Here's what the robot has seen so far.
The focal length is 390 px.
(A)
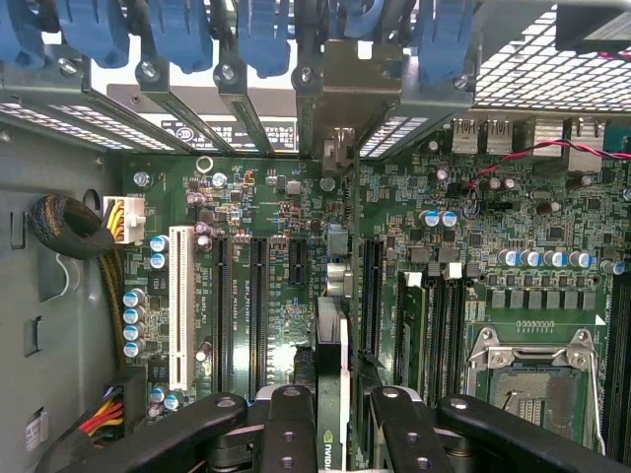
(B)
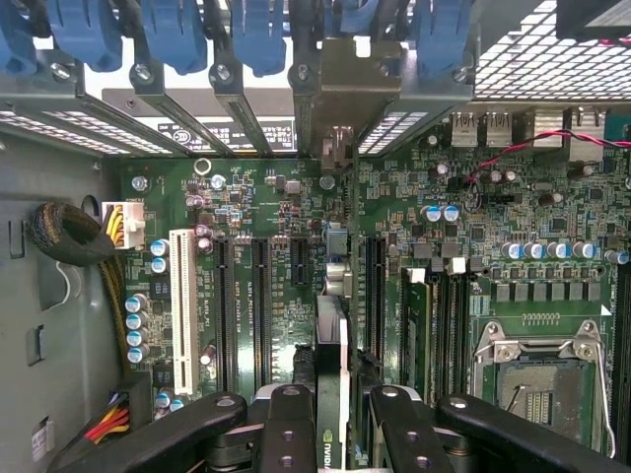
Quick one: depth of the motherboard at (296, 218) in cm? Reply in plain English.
As far as I can tell, the motherboard at (296, 218) is 21.0 centimeters from the camera.

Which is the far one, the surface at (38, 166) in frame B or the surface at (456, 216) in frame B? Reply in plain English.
Out of the surface at (38, 166) in frame B and the surface at (456, 216) in frame B, the one further from the camera is the surface at (456, 216) in frame B.

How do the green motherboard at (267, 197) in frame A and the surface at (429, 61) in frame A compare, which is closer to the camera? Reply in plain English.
Looking at the green motherboard at (267, 197) in frame A and the surface at (429, 61) in frame A, what sits nearer the lens is the surface at (429, 61) in frame A.

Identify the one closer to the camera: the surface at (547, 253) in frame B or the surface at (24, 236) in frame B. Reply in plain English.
Between the surface at (547, 253) in frame B and the surface at (24, 236) in frame B, the one that comes first in depth is the surface at (24, 236) in frame B.

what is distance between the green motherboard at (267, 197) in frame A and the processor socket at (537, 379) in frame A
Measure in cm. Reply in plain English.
The processor socket at (537, 379) in frame A lies at a distance from the green motherboard at (267, 197) in frame A of about 18.5 centimeters.

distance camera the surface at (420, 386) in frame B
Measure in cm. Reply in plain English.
Seen from the camera, the surface at (420, 386) in frame B lies at a depth of 21.2 centimeters.

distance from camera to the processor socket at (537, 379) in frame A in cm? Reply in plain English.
The estimated depth of the processor socket at (537, 379) in frame A from the camera is 22.0 centimeters.

